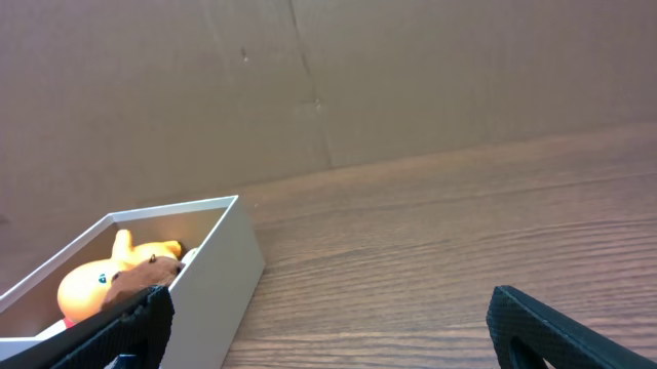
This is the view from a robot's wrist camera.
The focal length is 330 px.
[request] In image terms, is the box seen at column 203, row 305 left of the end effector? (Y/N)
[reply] Y.
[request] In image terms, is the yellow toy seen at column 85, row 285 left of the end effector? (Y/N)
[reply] Y.
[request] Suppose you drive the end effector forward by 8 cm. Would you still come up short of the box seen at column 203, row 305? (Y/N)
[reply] Y.
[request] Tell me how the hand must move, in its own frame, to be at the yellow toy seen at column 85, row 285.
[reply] 22.0 cm left, then 13.9 cm down, then 16.2 cm forward.
